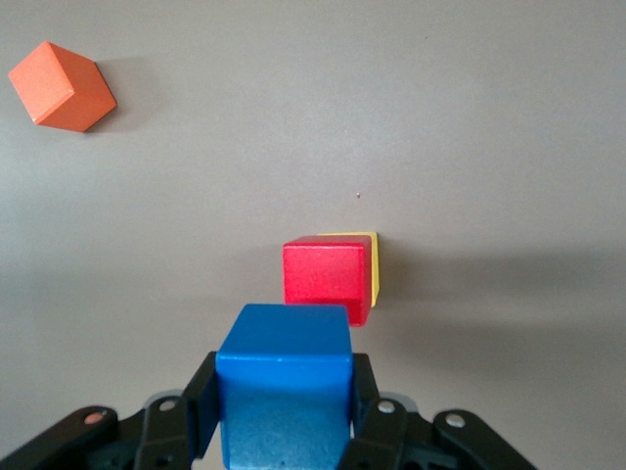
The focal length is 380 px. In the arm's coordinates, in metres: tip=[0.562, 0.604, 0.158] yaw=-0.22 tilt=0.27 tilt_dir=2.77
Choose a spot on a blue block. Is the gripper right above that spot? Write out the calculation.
Blue block: at (284, 361)
Spot straight below the gripper: (290, 374)
Gap right in the picture: about 0.006 m
Gap up in the picture: about 0.016 m
Picture right, in the arm's axes = (cos(yaw), sin(yaw)) = (cos(-0.22), sin(-0.22)) = (0.976, -0.218)
Picture up, in the arm's axes = (-sin(yaw), cos(yaw)) = (0.218, 0.976)
Move = gap right * picture right + gap up * picture up = 0.006 * (0.976, -0.218) + 0.016 * (0.218, 0.976) = (0.009, 0.014) m
Target = tip + move = (0.562, 0.604) + (0.009, 0.014) = (0.571, 0.618) m
Distance to move = sqrt(0.009^2 + 0.014^2) = 0.017 m
Lined up (within 0.02 m)? 0.017 < 0.02, so yes
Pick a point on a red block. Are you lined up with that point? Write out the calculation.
Red block: at (327, 268)
Spot straight below the gripper: (290, 374)
Gap right in the picture: about 0.003 m
Gap up in the picture: about 0.037 m
Picture right, in the arm's axes = (cos(yaw), sin(yaw)) = (cos(-0.22), sin(-0.22)) = (0.976, -0.218)
Picture up, in the arm's axes = (-sin(yaw), cos(yaw)) = (0.218, 0.976)
Move = gap right * picture right + gap up * picture up = 0.003 * (0.976, -0.218) + 0.037 * (0.218, 0.976) = (0.011, 0.035) m
Target = tip + move = (0.562, 0.604) + (0.011, 0.035) = (0.573, 0.639) m
Distance to move = sqrt(0.011^2 + 0.035^2) = 0.037 m
Lined up (within 0.02 m)? 0.037 >= 0.02, so no
